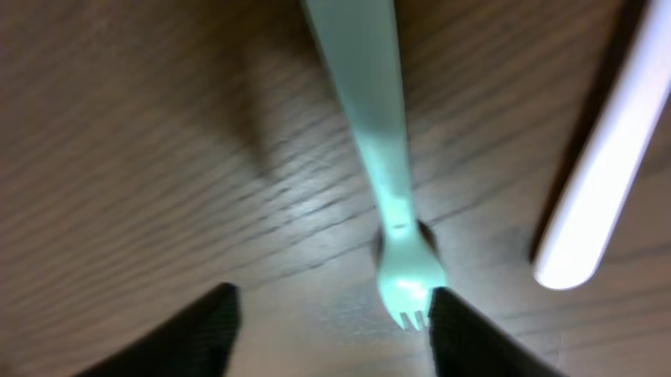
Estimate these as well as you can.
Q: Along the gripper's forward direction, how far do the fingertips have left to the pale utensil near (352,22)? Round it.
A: Roughly 3 cm ahead of the tips.
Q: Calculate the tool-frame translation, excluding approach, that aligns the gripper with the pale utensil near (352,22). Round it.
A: Go 1 cm to the right and 7 cm up.
